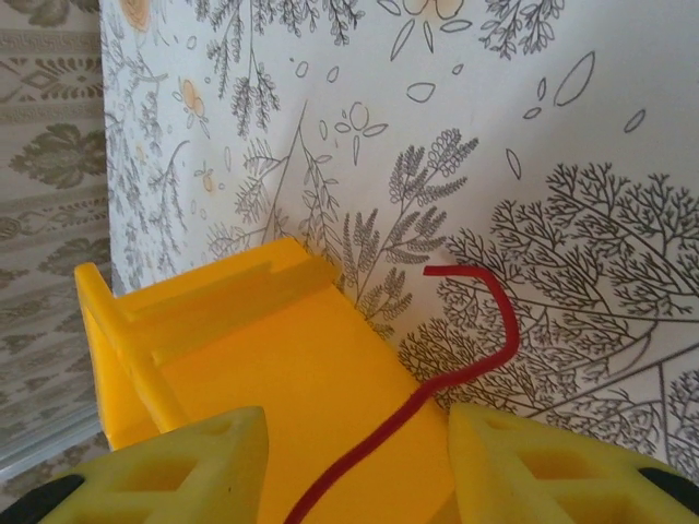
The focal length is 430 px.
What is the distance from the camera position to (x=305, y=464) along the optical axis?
111mm

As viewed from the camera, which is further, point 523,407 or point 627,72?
point 523,407

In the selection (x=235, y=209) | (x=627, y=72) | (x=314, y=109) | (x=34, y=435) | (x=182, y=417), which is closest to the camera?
(x=627, y=72)

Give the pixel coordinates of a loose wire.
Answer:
[511, 331]

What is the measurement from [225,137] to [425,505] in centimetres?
16.3

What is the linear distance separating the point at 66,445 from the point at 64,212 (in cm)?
59.2

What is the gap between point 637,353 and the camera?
0.094 m

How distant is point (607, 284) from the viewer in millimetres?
94

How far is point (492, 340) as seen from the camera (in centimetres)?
12.1

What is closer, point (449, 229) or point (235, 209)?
point (449, 229)

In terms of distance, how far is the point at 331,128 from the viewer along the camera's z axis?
5.51 inches

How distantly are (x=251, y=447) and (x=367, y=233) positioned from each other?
82 millimetres

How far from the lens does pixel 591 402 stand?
10.5cm

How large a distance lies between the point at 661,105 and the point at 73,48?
1.040ft

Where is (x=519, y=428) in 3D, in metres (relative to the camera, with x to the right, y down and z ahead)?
(0.030, 0.030, 0.076)

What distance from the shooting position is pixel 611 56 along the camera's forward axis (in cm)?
8.0

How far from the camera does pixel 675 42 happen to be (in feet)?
0.238

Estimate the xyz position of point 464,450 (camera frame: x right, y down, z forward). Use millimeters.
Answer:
(21, 36, 80)
